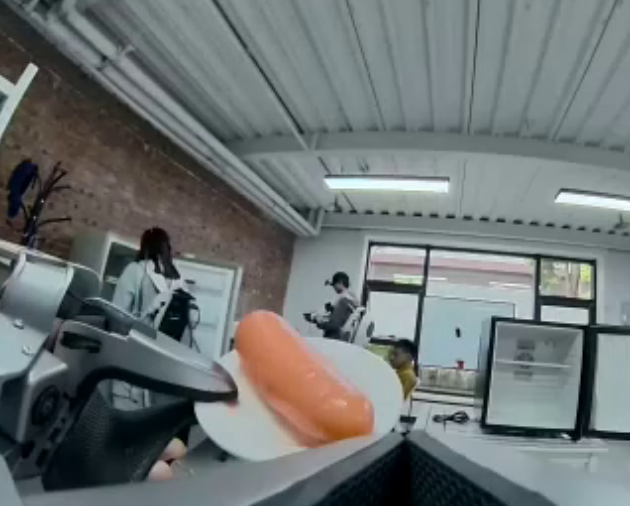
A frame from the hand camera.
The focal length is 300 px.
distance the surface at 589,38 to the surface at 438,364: 3.48 meters
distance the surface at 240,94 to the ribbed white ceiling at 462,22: 1.83 meters
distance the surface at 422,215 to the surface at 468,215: 0.66 meters
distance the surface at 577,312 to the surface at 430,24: 4.00 meters
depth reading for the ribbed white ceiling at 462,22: 1.38 meters
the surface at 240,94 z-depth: 2.53 meters
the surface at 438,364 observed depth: 3.27 meters
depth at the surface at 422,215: 4.08 meters
